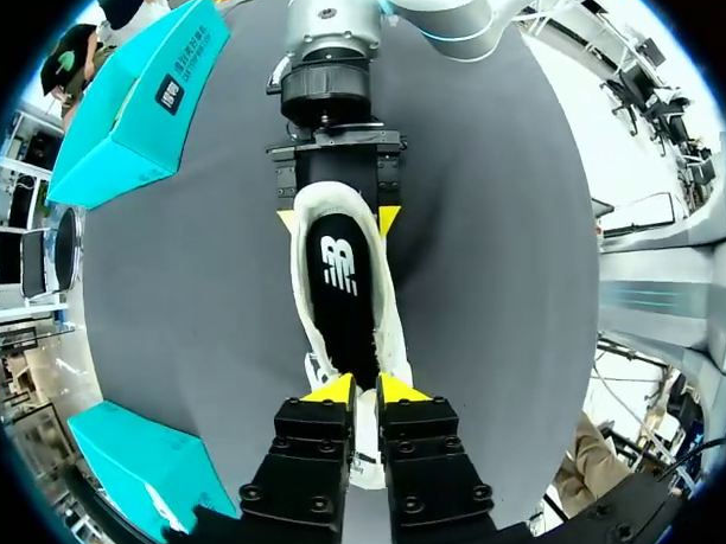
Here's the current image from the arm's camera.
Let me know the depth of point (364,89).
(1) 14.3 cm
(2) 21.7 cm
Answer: 1
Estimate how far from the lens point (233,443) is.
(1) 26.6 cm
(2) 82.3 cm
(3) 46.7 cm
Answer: 1
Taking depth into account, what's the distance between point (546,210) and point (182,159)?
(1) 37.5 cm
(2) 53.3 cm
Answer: 2
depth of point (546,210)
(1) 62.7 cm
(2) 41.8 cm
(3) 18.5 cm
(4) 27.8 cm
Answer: 4
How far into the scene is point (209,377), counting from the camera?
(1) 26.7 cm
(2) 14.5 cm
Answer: 1
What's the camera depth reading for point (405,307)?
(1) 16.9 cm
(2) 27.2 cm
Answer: 2
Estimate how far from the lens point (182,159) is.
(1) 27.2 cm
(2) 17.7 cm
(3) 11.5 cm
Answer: 1
